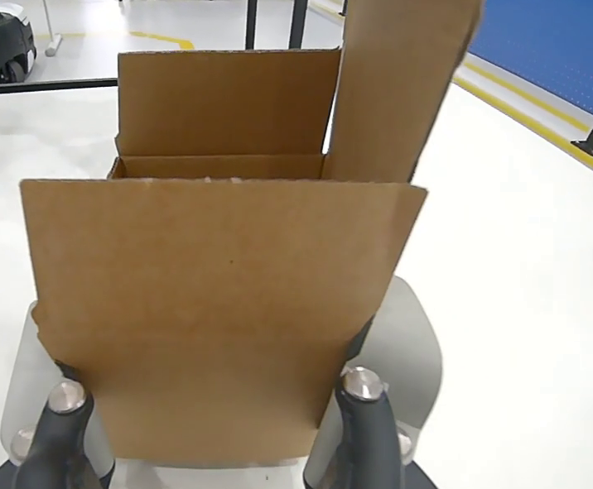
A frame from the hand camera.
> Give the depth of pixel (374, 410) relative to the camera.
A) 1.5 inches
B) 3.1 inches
B)
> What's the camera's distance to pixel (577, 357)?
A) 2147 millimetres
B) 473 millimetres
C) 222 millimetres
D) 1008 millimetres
C)
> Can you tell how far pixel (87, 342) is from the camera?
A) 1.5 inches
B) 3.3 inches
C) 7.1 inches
B)
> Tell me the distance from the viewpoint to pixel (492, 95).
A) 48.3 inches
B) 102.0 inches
B)
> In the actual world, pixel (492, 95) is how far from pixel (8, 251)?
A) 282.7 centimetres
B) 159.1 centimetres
A)
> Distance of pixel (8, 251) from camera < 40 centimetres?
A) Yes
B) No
A)
